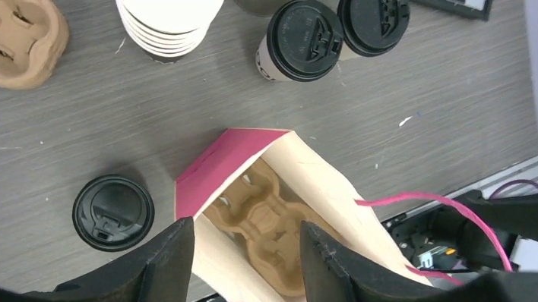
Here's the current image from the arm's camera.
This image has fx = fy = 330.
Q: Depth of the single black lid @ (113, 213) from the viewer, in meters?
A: 0.403 meters or so.
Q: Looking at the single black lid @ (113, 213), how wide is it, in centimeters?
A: 9.2 centimeters wide.
